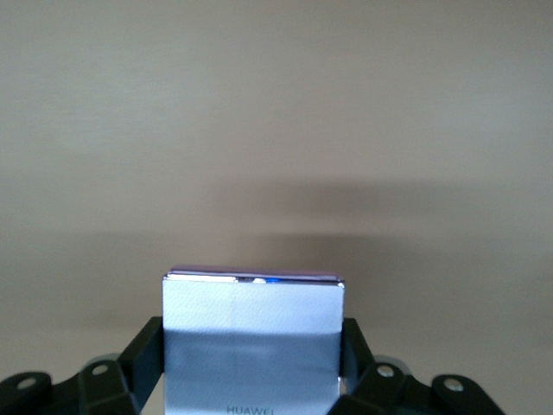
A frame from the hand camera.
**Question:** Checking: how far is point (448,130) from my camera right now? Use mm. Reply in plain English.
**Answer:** Point (448,130) lies at roughly 292 mm from the camera.

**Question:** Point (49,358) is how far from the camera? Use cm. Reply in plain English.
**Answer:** The camera is separated from point (49,358) by 31.3 cm.

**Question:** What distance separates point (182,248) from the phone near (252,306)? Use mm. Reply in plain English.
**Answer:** Taking depth into account, point (182,248) and the phone near (252,306) are 184 mm apart.

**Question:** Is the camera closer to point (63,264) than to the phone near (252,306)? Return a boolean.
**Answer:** False

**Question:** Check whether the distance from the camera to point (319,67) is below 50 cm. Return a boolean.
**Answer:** True

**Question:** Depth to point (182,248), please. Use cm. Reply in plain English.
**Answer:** The estimated depth of point (182,248) from the camera is 30.1 cm.

